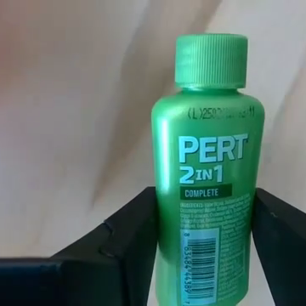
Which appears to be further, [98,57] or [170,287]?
[98,57]

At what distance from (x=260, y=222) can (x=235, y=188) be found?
0.047 feet

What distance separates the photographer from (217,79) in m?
0.079

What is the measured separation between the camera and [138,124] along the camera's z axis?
13.6cm

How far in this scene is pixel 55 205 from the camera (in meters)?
0.136

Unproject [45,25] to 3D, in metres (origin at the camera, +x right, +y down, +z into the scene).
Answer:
(-0.046, -0.055, 0.123)

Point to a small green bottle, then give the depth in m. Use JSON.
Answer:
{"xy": [208, 162], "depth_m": 0.081}

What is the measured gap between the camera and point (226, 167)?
8.1 centimetres

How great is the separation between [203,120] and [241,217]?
0.115 ft

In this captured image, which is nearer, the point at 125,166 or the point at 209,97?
the point at 209,97

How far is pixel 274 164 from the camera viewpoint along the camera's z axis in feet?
0.489

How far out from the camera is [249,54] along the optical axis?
0.451 feet

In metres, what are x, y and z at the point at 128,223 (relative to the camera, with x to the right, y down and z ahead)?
(-0.006, 0.019, 0.075)

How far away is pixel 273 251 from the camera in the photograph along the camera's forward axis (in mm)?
78

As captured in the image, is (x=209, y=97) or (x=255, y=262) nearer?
(x=209, y=97)

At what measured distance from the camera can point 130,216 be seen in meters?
0.079

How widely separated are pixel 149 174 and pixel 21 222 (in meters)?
0.064
